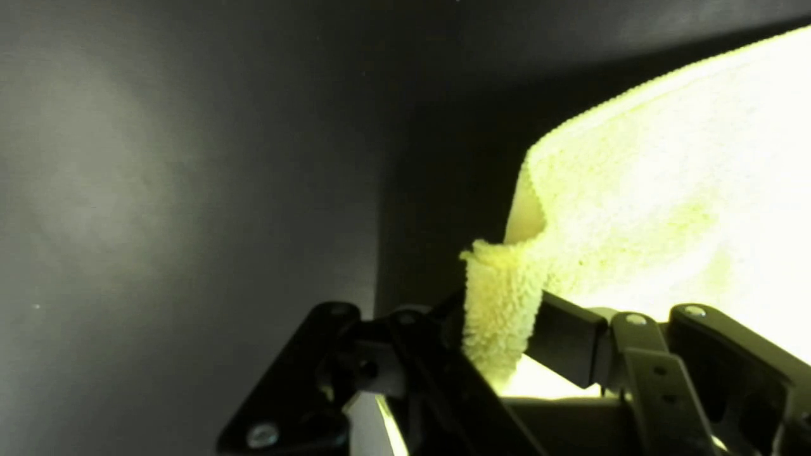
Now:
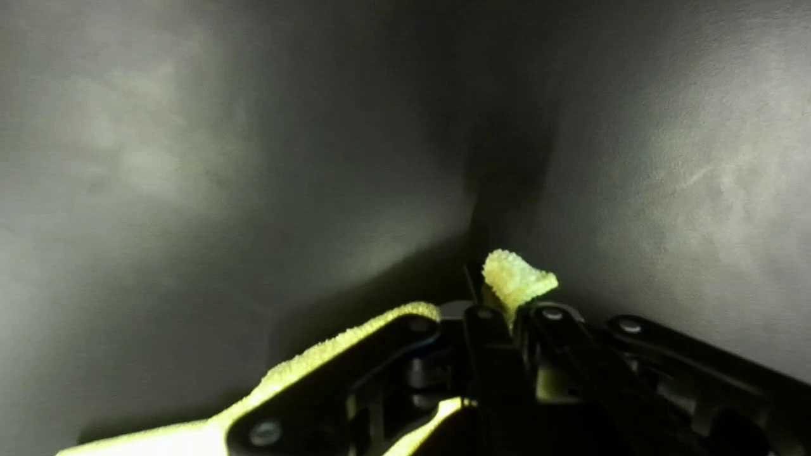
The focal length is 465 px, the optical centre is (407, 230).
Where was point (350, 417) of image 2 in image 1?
on the gripper
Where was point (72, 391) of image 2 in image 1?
hidden
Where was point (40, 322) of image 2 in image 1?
hidden
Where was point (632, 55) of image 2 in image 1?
out of view
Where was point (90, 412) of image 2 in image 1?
hidden
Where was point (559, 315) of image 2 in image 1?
on the gripper
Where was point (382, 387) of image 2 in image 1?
on the gripper
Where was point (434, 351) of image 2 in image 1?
on the gripper
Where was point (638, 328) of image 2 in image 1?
on the gripper
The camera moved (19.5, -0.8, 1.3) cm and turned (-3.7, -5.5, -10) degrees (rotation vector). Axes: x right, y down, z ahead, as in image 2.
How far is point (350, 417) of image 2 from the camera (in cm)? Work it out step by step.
Match in image 1: it moves with the camera, so can't triangulate
Depth ≈ 9.5 cm
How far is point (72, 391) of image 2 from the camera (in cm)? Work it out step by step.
Match in image 1: hidden, so can't triangulate
Depth ≈ 23.9 cm
